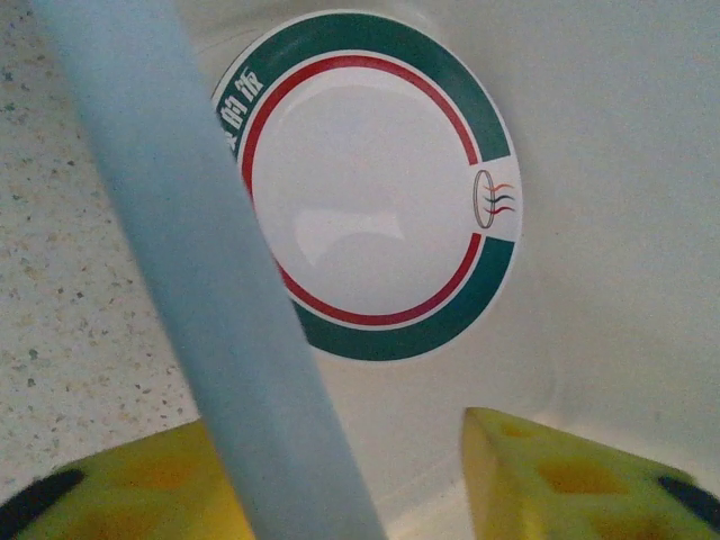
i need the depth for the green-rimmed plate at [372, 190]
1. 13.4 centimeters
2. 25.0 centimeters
2
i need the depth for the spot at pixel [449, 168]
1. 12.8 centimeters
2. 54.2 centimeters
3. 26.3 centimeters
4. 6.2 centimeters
3
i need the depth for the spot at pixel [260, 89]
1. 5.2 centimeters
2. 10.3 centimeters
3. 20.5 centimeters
3
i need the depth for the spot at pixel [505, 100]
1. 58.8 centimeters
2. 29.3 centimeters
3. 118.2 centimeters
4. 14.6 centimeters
2
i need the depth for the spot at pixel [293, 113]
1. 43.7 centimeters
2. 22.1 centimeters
2
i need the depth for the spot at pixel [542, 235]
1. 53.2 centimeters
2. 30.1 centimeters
2
